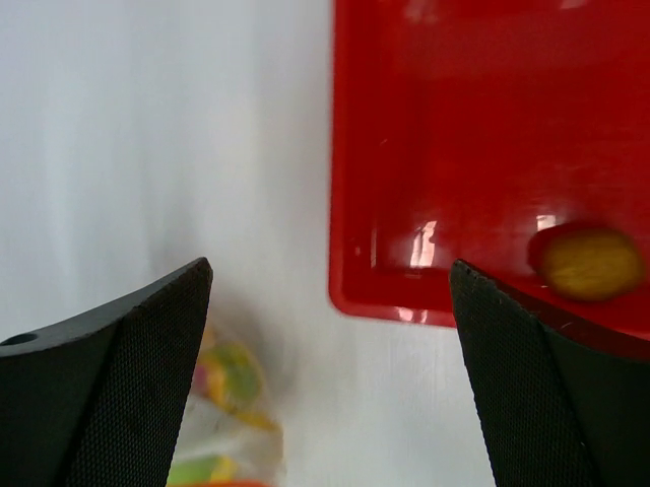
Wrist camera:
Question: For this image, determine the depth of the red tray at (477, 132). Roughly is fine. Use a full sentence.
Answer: The distance from the camera to the red tray at (477, 132) is 371 millimetres.

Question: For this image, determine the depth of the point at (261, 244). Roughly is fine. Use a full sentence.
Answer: The distance from the camera to the point at (261, 244) is 439 millimetres.

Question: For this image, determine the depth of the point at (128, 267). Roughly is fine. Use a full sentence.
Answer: The distance from the camera to the point at (128, 267) is 493 millimetres.

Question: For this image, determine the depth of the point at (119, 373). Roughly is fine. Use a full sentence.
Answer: The distance from the camera to the point at (119, 373) is 86 millimetres.

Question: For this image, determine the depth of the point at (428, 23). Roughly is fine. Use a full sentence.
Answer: The distance from the camera to the point at (428, 23) is 377 millimetres.

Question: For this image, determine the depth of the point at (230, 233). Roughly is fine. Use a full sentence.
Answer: The distance from the camera to the point at (230, 233) is 450 millimetres.

